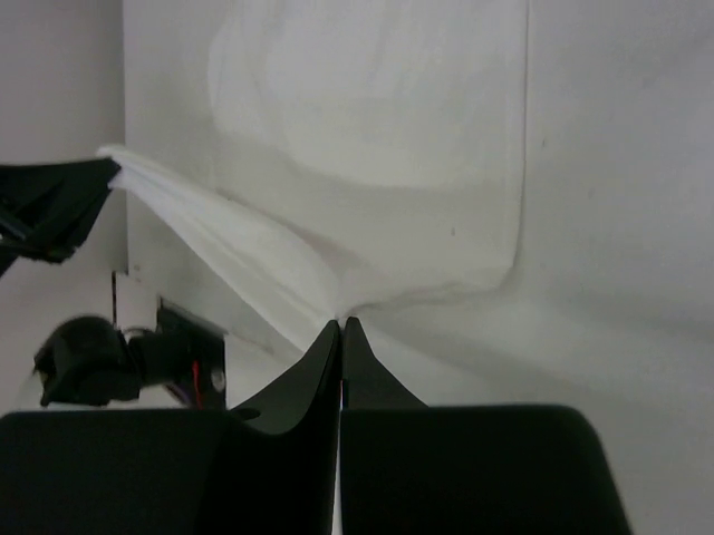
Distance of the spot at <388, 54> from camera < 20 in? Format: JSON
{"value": true}
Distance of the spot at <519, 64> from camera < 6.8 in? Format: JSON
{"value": false}
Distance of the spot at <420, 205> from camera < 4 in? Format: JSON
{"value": false}
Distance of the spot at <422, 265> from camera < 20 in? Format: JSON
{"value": true}
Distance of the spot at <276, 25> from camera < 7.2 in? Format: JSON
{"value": false}
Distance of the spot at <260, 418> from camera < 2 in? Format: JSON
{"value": false}
